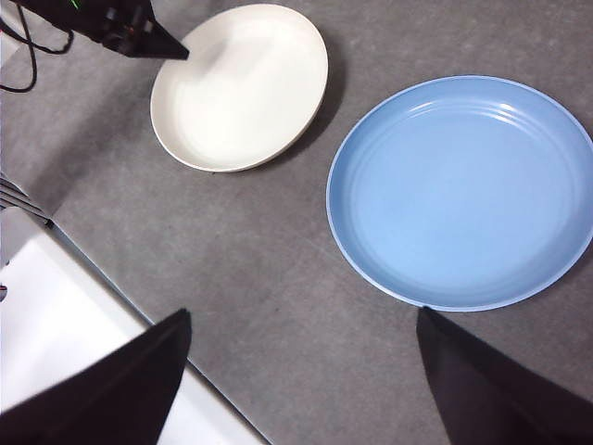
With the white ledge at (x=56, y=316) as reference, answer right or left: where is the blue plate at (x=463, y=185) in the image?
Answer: right
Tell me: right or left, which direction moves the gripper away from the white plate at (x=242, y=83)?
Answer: right
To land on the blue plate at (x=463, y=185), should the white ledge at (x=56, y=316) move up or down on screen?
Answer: up
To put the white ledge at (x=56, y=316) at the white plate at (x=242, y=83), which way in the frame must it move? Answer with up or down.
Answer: up
